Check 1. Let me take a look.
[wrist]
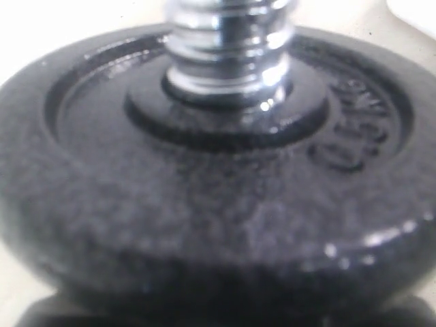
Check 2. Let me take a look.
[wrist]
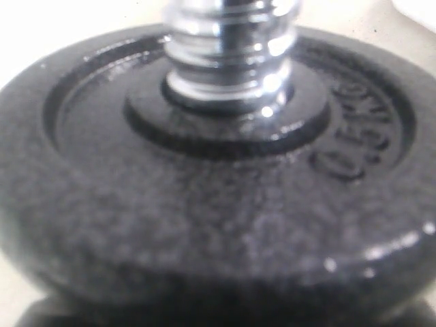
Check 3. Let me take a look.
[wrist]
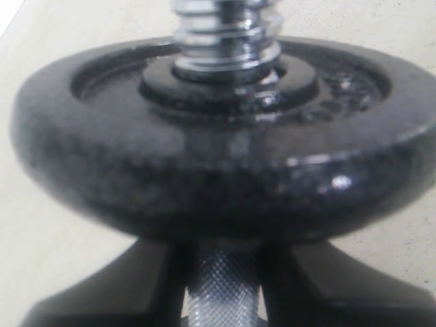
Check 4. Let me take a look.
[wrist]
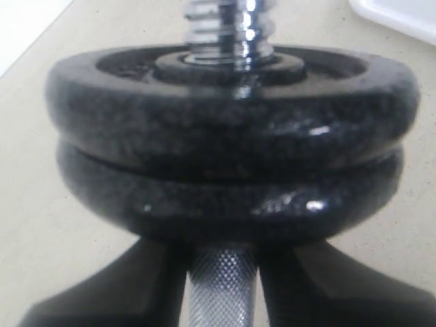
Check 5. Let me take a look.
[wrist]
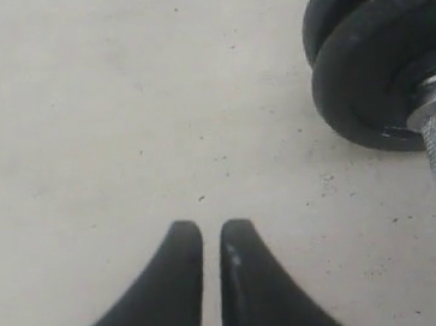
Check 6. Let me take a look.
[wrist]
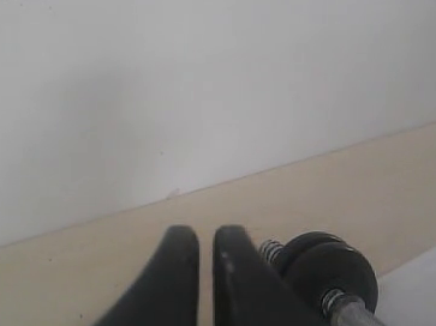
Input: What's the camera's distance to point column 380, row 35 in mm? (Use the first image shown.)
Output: About 322 mm from the camera.
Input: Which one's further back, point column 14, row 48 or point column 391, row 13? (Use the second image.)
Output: point column 14, row 48
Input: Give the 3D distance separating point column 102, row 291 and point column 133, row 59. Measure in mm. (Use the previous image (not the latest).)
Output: approx 109 mm
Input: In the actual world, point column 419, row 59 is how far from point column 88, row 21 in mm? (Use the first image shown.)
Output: Estimated: 420 mm.
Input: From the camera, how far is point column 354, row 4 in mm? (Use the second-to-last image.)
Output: Close to 191 mm.
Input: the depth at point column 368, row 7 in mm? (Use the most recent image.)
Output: Depth: 774 mm.
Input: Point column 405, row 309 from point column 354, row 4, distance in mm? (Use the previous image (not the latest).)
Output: Close to 115 mm.
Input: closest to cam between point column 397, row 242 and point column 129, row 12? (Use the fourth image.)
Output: Pretty sure it's point column 397, row 242.
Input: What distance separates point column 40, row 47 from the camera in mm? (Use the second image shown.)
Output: Looks like 480 mm.
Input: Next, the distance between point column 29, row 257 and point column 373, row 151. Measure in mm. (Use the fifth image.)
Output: 151 mm
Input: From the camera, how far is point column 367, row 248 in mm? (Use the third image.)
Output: I'd estimate 199 mm.
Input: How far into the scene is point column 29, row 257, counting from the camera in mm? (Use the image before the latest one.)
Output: 251 mm from the camera.
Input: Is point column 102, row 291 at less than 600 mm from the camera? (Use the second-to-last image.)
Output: yes
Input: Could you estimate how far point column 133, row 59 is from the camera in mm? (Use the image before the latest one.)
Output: Roughly 280 mm from the viewpoint.
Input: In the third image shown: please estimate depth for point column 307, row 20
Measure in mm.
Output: 259 mm, roughly.
